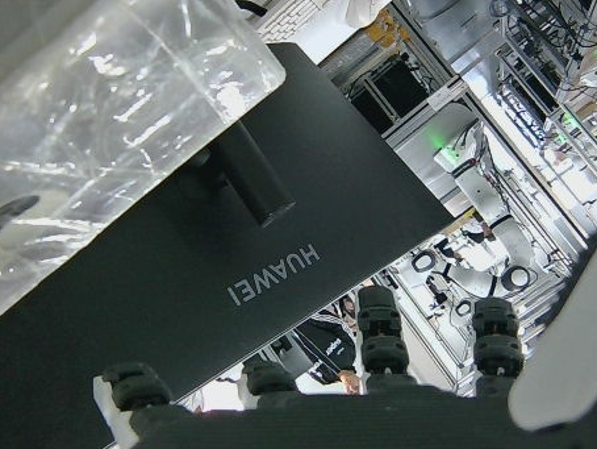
1. Estimate depth: the point at [246, 165]. In centimeters, please. Just the number.
52.9
2. i need the depth for the point at [221, 199]
In centimeters, please. Just the number.
59.1
3. Work out how far the point at [213, 186] is from the camera's viewpoint. In centimeters, please. Just the number.
59.4
4. i need the depth for the point at [196, 302]
In centimeters, please. Just the number.
52.6
5. What's the distance from my viewpoint to the point at [9, 90] in centimeters? Just the number.
21.5
